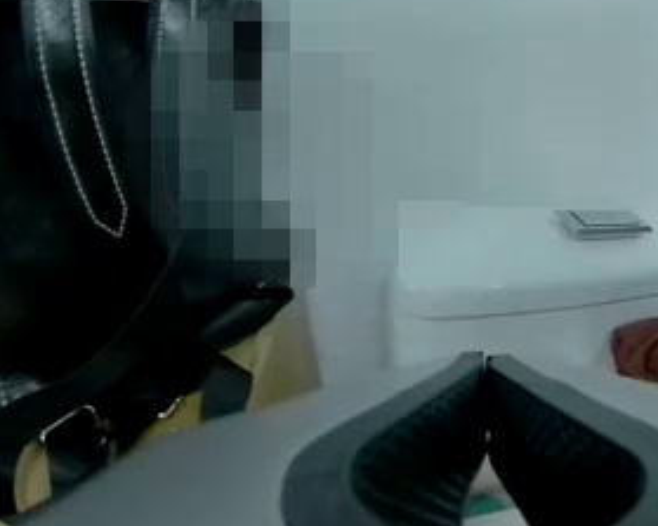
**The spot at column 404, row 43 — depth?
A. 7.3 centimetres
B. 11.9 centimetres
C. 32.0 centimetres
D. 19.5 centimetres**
C.

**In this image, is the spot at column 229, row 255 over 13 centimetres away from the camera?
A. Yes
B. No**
A.

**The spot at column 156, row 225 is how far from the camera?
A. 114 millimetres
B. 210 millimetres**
B.

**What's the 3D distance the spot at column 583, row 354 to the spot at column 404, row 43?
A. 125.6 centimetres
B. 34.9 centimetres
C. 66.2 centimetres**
B.

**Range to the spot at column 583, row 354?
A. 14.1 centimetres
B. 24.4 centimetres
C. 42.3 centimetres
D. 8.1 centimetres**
B.

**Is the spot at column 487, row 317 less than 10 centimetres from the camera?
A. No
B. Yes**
A.

